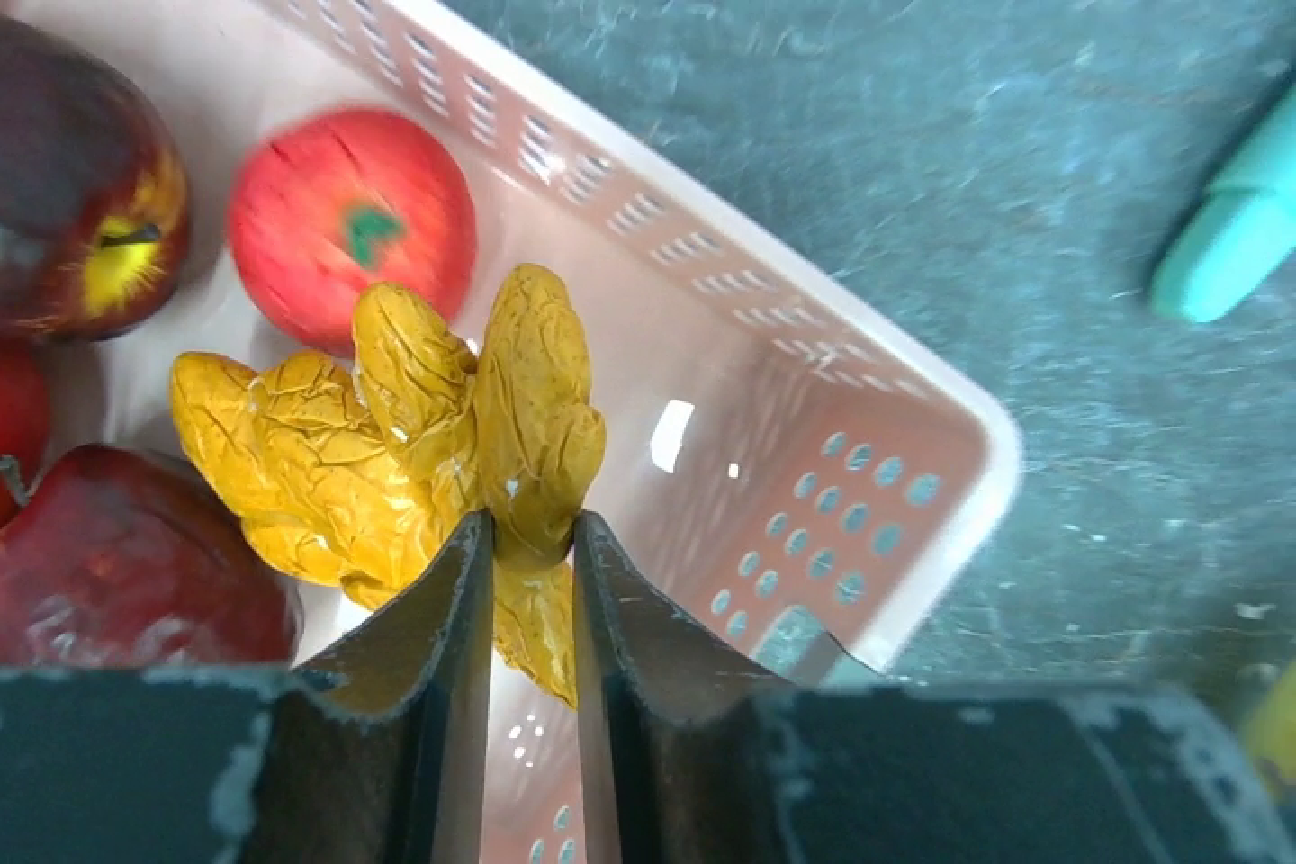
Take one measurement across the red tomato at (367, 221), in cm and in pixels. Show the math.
Real size ~ 5.9 cm
Opposite edges: (236, 264), (469, 189)
Size in the image = sqrt((469 - 236)**2 + (264 - 189)**2) = 245 px
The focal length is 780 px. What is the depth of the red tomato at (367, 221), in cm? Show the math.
Depth = focal length * real size / size in the image = 780 * 5.9 / 245 = 18.8 cm
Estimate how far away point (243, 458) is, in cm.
18.4
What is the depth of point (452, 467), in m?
0.157
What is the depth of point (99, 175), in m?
0.175
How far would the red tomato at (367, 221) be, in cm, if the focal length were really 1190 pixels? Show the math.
Depth = focal length * real size / size in the image = 1190 * 5.9 / 245 = 28.7 cm
